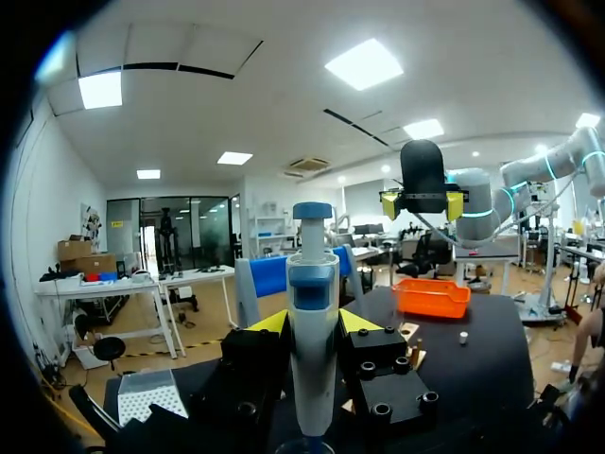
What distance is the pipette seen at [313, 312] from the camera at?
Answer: 0.09 meters
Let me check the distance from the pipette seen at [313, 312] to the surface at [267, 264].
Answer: 0.29 meters
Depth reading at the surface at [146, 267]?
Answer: 4.01 meters
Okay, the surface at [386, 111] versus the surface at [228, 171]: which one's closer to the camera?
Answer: The surface at [386, 111]
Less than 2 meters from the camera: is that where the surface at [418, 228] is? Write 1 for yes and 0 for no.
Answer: 0
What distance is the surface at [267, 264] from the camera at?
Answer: 0.37 meters
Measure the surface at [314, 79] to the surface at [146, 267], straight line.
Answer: 5.69 meters
